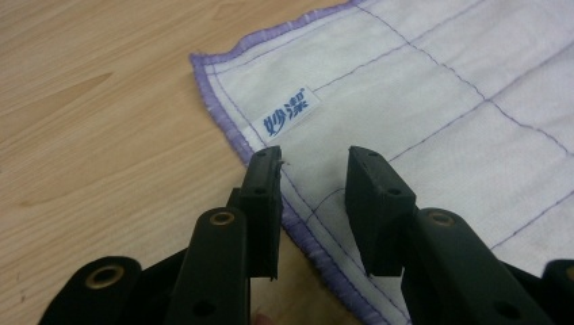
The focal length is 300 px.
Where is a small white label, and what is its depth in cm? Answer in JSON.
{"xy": [287, 114], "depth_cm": 13.1}
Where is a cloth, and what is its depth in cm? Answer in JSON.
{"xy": [429, 81], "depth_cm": 13.1}
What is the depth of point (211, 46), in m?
0.157
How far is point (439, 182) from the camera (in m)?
0.110
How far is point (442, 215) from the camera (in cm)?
7.0
